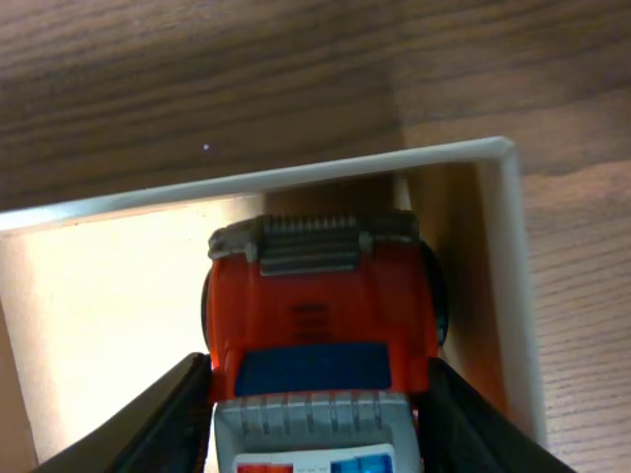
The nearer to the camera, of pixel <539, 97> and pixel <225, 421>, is pixel <225, 421>.
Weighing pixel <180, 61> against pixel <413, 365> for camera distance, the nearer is pixel <413, 365>.
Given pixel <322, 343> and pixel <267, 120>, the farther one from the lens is pixel <267, 120>.
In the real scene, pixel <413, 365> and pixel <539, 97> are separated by 13.0cm, point to point.
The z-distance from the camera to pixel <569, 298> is 17.0cm.
